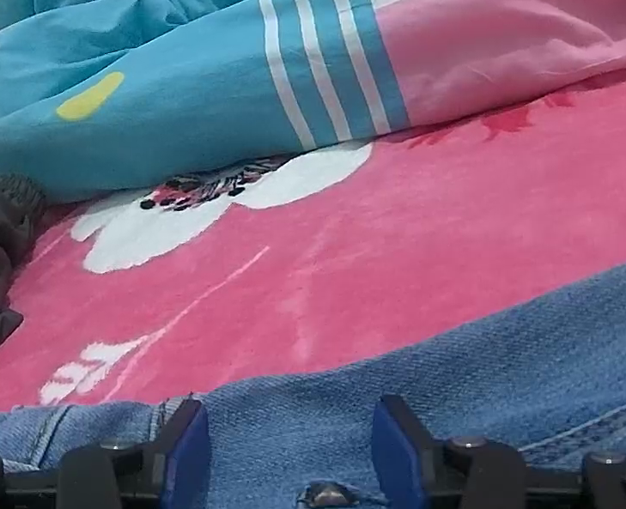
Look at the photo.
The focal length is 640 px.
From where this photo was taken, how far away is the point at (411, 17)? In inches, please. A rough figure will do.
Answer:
16
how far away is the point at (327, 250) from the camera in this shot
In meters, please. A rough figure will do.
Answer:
0.30
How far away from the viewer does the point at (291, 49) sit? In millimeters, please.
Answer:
418
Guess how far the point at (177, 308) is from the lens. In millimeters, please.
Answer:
291
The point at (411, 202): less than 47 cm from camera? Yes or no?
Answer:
yes
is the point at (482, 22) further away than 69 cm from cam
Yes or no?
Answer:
no
